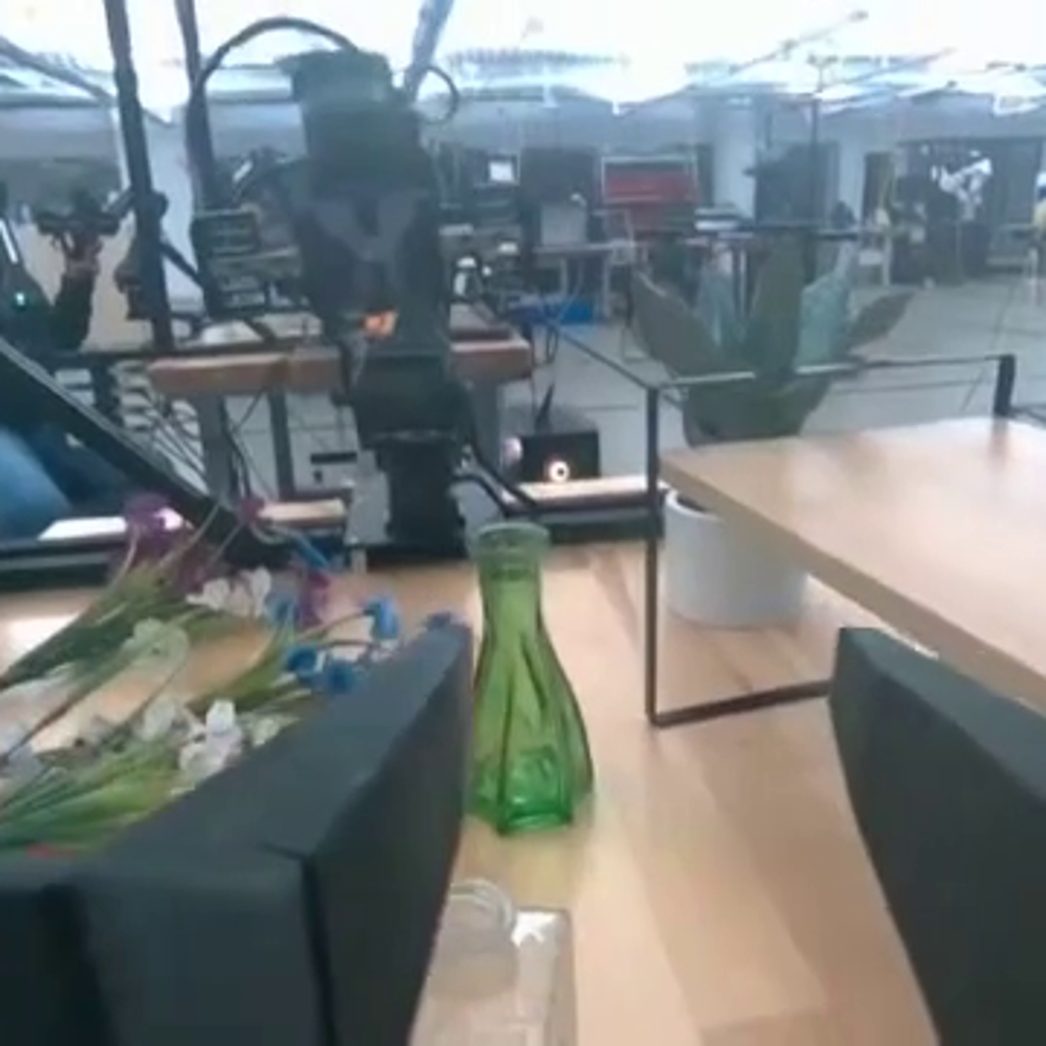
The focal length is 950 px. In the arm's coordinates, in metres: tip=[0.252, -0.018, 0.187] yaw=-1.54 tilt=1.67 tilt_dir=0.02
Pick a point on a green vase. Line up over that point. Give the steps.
Green vase: pixel (530, 756)
Spot straight below the gripper: below the image
Gap right in the image: about -0.034 m
Gap up in the image: about 0.274 m
Image right, in the arm's axes = (cos(yaw), sin(yaw)) = (cos(-1.54), sin(-1.54)) = (0.031, -1.000)
Image up, in the arm's axes = (-sin(yaw), cos(yaw)) = (1.000, 0.031)
Move = gap right * image right + gap up * image up = -0.034 * (0.031, -1.000) + 0.274 * (1.000, 0.031) = (0.273, 0.042) m
Target = tip + move = (0.252, -0.018) + (0.273, 0.042) = (0.525, 0.024) m
Distance to move = sqrt(0.273^2 + 0.042^2) = 0.276 m
Lined up already (within 0.02 m)? 0.276 >= 0.02, so no
